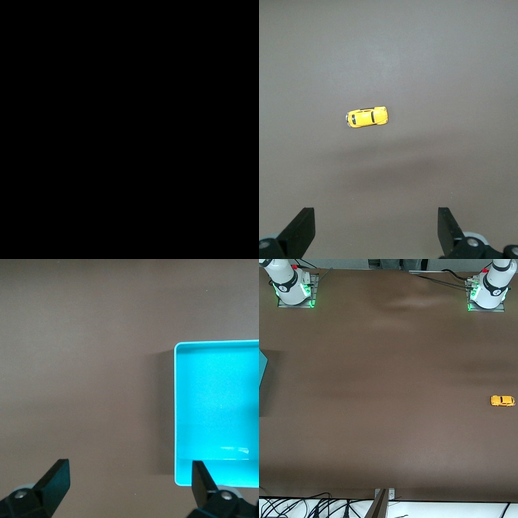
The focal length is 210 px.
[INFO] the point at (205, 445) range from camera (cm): 53.4
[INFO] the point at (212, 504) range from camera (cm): 9.6
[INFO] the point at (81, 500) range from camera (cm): 62.7
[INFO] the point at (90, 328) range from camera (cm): 53.4
